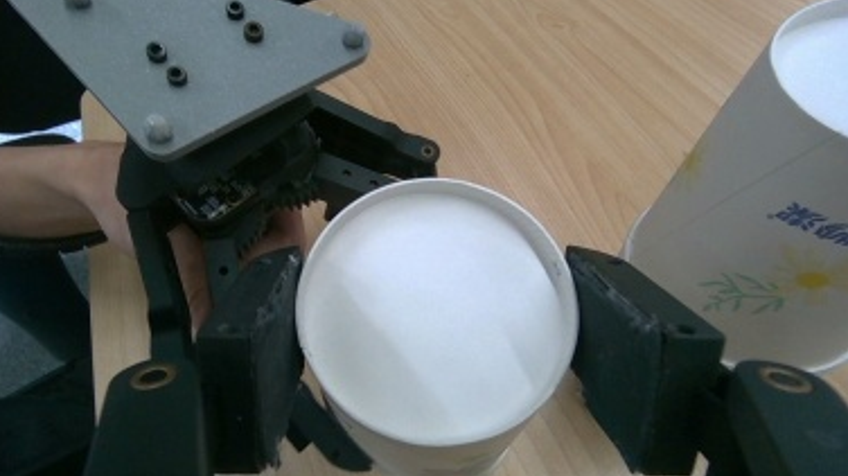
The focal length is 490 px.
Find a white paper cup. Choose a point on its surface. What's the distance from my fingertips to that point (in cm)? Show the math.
Where the fingertips would meet: at (428, 283), depth ≈ 11.2 cm
White paper cup: at (438, 325), depth ≈ 8.5 cm
Ahead = object depth - fingertip depth = 8.5 - 11.2 = -2.7 cm
Right of the fingertips ≈ 0.0 cm
Down from the fingertips ≈ 0.6 cm
Distance = √(ahead² + right² + down²) = √((-2.7)² + 0.0² + 0.6²) = 2.8 cm
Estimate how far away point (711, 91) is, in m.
0.34
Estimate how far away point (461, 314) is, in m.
0.09
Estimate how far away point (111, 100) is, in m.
0.12
